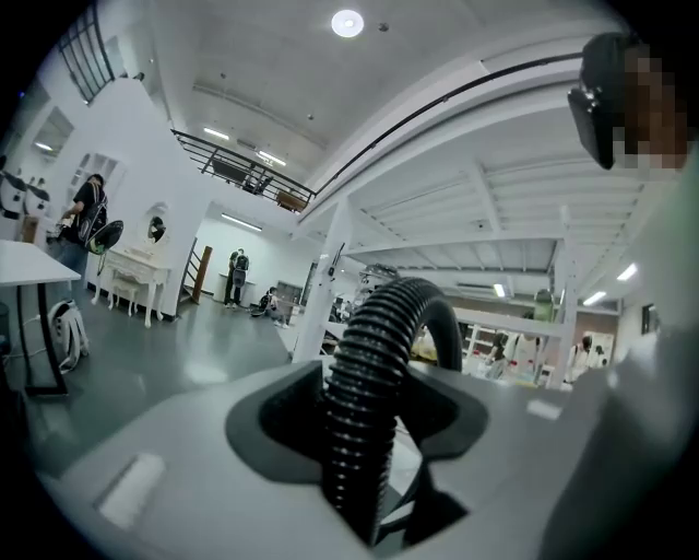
From the camera, the spot at (229, 353) is more distant than the spot at (477, 151) by 2 ft.
The spot at (390, 238) appears at a camera distance of 11 ft.
The spot at (240, 269) is at a depth of 12 ft.
Comparing the spot at (265, 270) and the spot at (505, 323), the smaller distance from the camera belongs to the spot at (505, 323).
